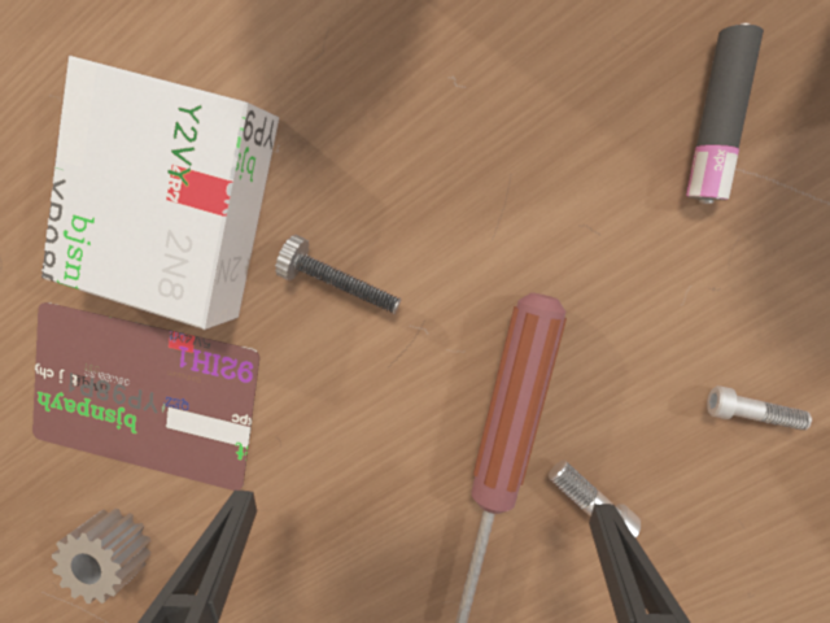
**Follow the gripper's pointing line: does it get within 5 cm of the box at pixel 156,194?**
No.

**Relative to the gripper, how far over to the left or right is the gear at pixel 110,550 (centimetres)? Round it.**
11 cm left.

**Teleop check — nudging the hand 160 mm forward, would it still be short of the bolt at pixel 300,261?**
No.

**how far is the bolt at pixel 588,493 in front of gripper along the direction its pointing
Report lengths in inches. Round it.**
1 in.

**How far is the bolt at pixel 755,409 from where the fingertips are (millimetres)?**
102 mm.

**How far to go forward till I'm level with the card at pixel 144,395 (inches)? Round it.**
2 in.

